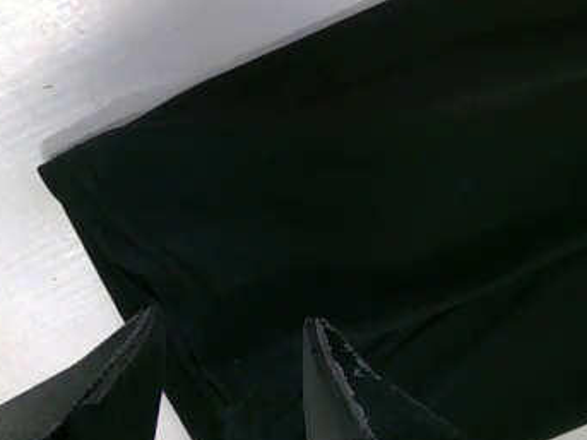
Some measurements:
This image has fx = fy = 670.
how far is the black cloth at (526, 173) away from the gripper tips
Answer in a sentence.
=> The black cloth is located 0.147 meters from the end effector's fingertips.
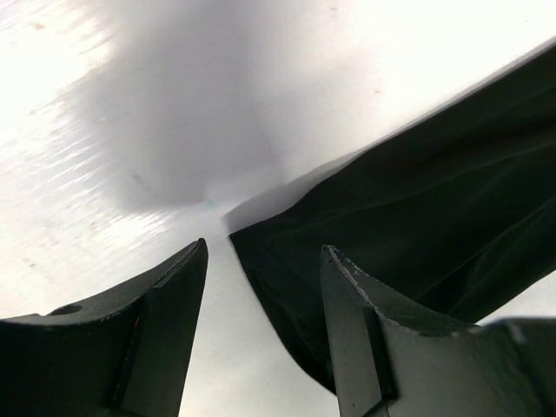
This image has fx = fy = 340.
how far is the black cloth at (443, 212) away from the gripper tips
Answer in a sentence.
=> The black cloth is located 0.145 meters from the end effector's fingertips.
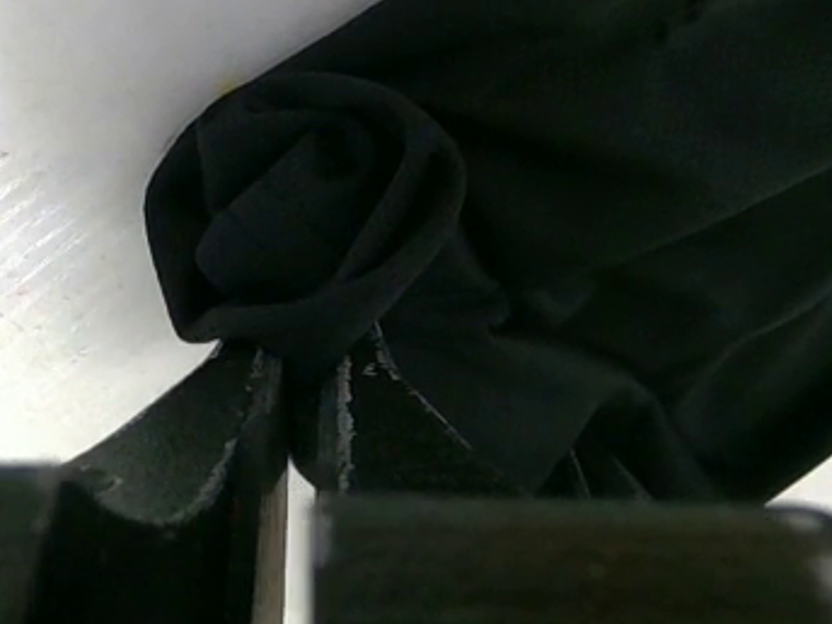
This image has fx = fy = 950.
how far is the black cloth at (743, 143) away from the gripper tips
Answer in a sentence.
=> The black cloth is located 0.071 meters from the end effector's fingertips.
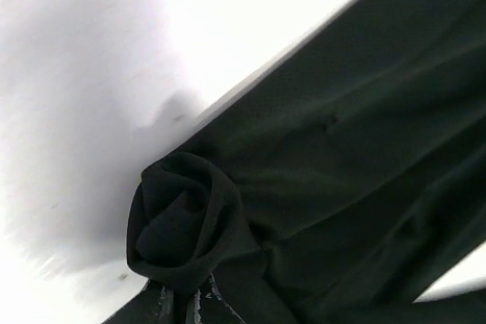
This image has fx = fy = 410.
how far is the black cloth at (380, 153) away from the gripper tips
Answer in a sentence.
=> The black cloth at (380, 153) is located 0.096 meters from the end effector's fingertips.
